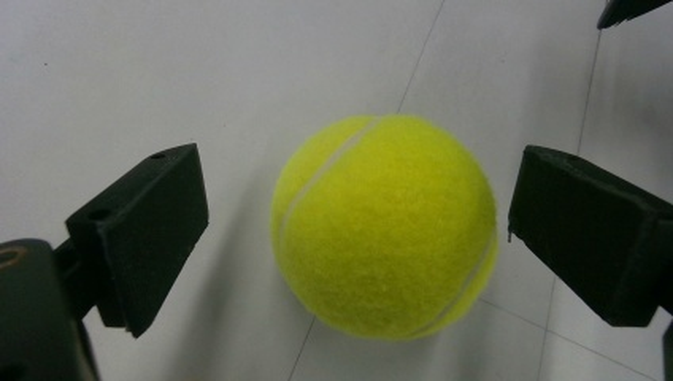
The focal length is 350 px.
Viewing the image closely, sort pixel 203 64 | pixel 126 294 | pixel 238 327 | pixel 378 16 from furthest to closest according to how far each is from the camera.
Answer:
pixel 378 16 → pixel 203 64 → pixel 238 327 → pixel 126 294

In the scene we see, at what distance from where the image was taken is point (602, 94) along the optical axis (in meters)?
0.193

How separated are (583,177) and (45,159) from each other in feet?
0.539

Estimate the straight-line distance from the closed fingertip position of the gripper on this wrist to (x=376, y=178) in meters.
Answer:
0.030

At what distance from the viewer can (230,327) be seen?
120mm

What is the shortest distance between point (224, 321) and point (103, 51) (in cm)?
11.9

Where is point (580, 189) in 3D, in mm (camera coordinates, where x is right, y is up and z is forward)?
(49, 0, 69)

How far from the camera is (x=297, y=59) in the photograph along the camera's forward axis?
0.159m

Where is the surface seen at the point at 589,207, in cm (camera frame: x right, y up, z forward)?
(4.9, -0.3, 6.7)

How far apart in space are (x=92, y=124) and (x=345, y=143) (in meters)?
0.106

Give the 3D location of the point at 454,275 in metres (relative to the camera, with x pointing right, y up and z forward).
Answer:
(0.027, -0.019, 0.079)

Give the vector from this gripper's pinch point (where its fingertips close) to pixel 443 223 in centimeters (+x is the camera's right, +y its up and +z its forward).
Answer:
(1.9, -1.2, -3.0)

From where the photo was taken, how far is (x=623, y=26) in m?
0.215

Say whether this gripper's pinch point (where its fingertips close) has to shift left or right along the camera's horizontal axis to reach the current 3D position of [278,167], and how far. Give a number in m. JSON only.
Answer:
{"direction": "left", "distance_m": 0.028}

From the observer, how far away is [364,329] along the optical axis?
0.273 feet

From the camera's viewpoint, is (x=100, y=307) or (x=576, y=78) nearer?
(x=100, y=307)

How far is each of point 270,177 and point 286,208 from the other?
0.055 metres

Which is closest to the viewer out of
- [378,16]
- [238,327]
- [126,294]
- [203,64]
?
[126,294]

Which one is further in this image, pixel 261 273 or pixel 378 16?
pixel 378 16

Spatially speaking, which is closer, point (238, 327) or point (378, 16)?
point (238, 327)

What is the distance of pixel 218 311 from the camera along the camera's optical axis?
0.120m

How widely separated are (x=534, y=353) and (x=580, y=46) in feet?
0.577

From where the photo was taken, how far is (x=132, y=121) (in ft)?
0.440

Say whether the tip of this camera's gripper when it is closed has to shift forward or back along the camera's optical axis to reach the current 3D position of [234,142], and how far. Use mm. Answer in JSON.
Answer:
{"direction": "forward", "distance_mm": 33}

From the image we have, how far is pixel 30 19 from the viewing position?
13.8 centimetres

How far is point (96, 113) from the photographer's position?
0.132 m

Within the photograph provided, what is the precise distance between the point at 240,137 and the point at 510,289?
130 mm
